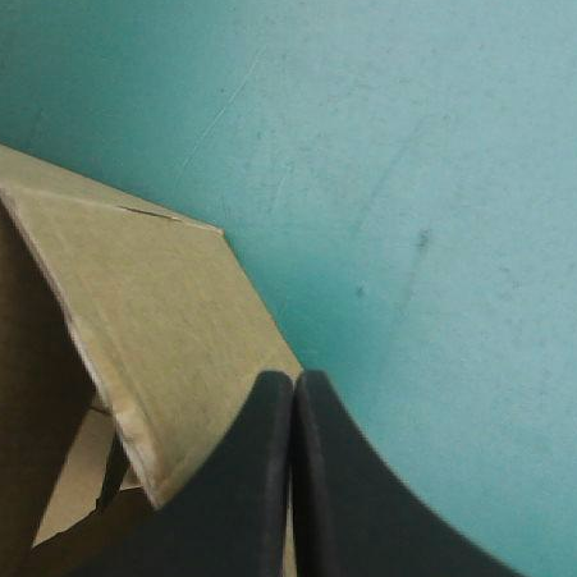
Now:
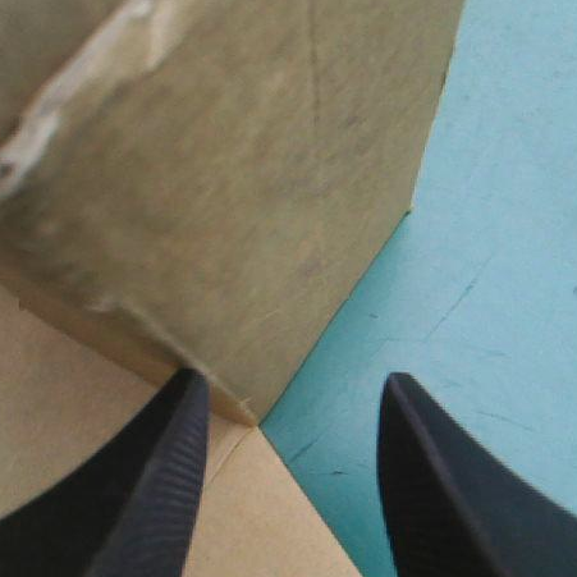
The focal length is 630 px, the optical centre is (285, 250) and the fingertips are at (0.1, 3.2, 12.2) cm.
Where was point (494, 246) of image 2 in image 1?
[297, 268]
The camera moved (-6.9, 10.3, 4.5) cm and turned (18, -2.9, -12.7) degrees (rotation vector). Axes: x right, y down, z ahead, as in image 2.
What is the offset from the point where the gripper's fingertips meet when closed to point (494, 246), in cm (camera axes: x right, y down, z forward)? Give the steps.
Match in image 1: (297, 268)
Lens distortion: small
Without the rotation = (297, 268) rotated by (-18, 2.9, 12.7) degrees = (303, 479)
Shift in y = 479 − 246 = 233 px
Pixels from centre = 479 − 250 = 229 px
Depth = (focal length × move down − pixels from centre × move ahead) / shift = (630 × 10.3 − 229 × 4.5) / 233 = (6489 − 1030.5) / 233 = 5458.5 / 233 = 23.4 cm
Right of the camera = (x − centre x) × depth / focal length = (494 − 285) × 23.4 / 630 = 7.8 cm
Down from the camera = (y − centre y) × depth / focal length = (246 − 250) × 23.4 / 630 = -0.1 cm
From the fingertips = (right, down, depth) − fingertips = (7.8, -0.1, 23.4) − (0.1, 3.2, 12.2) = (7.7, -3.3, 11.2) cm
Between the fingers? no
